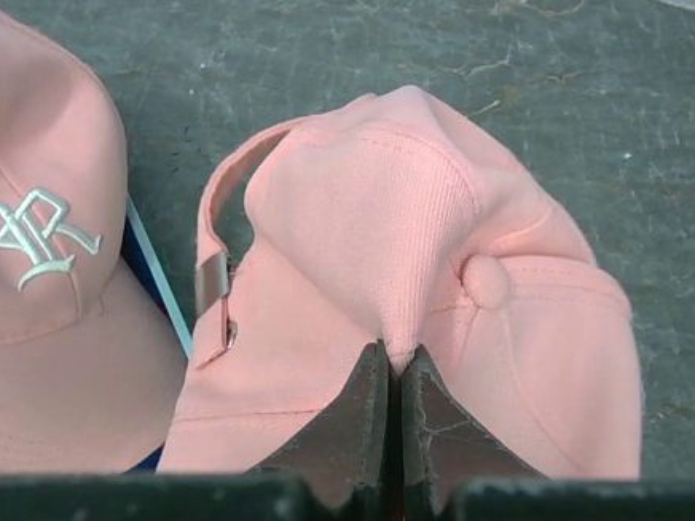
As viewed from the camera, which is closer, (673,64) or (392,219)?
(392,219)

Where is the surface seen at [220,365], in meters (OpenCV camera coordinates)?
(-0.039, 0.033, 0.198)

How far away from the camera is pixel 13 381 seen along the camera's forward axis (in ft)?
0.928

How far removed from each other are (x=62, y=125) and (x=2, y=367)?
0.111m

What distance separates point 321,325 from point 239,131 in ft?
1.101

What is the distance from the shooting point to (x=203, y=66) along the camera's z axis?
49.7 cm

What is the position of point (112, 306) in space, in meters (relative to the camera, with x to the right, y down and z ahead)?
(-0.115, 0.023, 0.316)

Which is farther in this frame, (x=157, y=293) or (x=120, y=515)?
(x=157, y=293)

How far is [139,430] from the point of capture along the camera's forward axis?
318 mm

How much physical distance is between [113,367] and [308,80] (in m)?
0.275

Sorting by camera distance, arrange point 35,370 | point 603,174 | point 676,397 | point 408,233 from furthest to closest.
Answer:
point 603,174 → point 676,397 → point 35,370 → point 408,233

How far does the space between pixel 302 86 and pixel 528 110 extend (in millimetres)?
177

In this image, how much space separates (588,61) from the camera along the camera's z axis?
1.644 ft

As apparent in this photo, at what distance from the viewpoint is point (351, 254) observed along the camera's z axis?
0.491 feet

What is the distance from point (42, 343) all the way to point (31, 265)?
0.119 ft

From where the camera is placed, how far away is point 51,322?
289mm

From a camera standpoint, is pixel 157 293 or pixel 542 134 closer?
pixel 157 293

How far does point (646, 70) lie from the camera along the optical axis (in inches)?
19.63

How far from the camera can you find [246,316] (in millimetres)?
196

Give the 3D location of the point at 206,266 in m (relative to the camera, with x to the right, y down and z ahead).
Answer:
(-0.050, 0.003, 0.230)

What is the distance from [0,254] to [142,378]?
0.093 m

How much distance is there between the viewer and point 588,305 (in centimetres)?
17.4

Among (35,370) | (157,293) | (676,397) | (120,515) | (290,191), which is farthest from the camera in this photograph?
(676,397)
